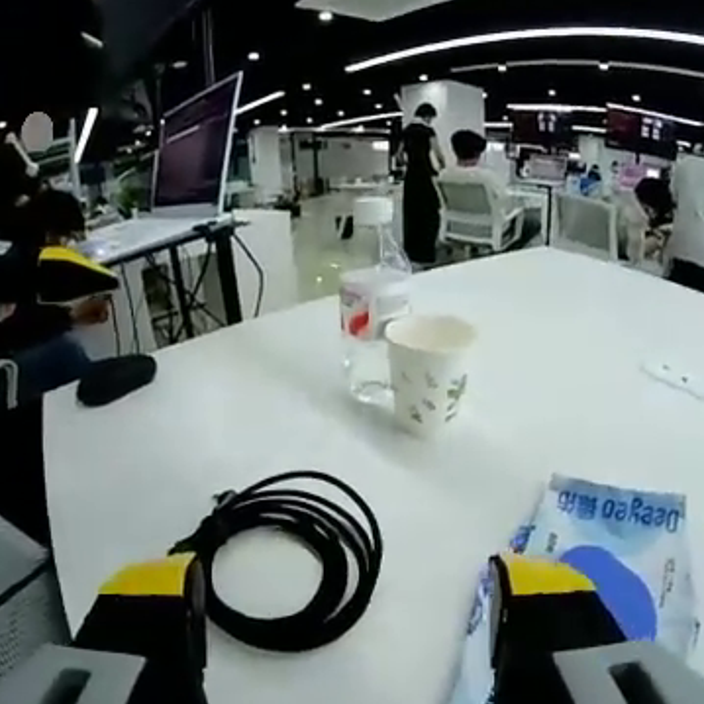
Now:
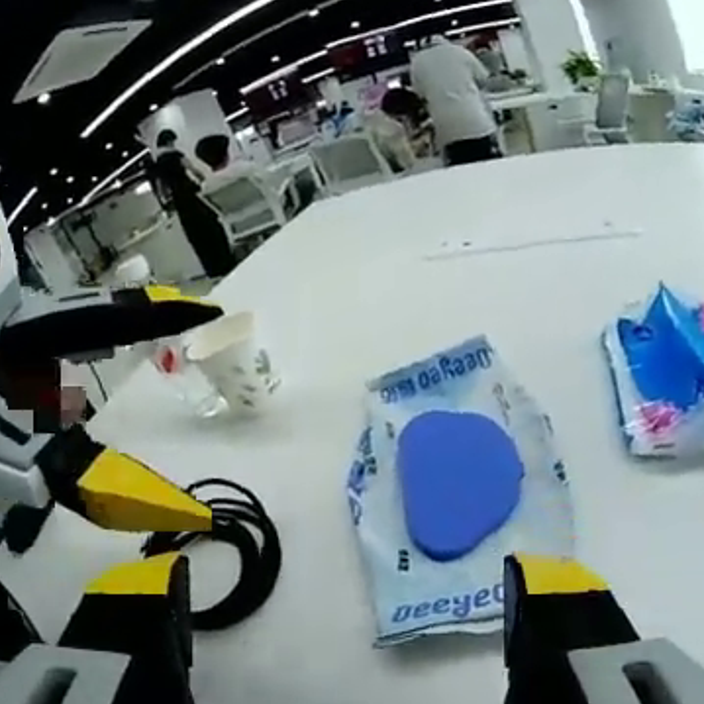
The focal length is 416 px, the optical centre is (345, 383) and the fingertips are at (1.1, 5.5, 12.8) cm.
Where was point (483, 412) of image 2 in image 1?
[645, 580]
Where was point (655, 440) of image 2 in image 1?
out of view
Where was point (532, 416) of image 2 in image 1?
[686, 615]
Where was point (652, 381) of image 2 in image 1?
out of view
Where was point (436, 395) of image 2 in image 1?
[612, 532]
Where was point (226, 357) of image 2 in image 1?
[424, 359]
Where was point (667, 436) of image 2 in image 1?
out of view
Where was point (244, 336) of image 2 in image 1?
[455, 349]
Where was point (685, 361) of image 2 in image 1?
out of view
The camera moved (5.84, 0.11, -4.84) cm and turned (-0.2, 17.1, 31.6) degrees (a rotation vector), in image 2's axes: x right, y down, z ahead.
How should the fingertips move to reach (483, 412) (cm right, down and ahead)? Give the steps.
Same point in image 1: (645, 580)
Lens distortion: too large to triangulate
Depth ≈ 27.3 cm
Right of the camera ≈ 9.4 cm
Down from the camera ≈ 2.0 cm
From the fingertips = (right, down, depth) - fingertips = (9.4, 2.0, 27.3) - (1.1, 5.5, 12.8) = (8.3, -3.5, 14.5) cm
Between the fingers? no
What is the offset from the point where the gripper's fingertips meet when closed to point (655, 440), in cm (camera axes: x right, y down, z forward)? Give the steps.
Same point in image 1: out of view, so can't triangulate
Depth ≈ 19.0 cm
Right of the camera ≈ 17.9 cm
Down from the camera ≈ 3.3 cm
From the fingertips = (right, down, depth) - fingertips = (17.9, 3.3, 19.0) - (1.1, 5.5, 12.8) = (16.8, -2.2, 6.2) cm
Between the fingers? no
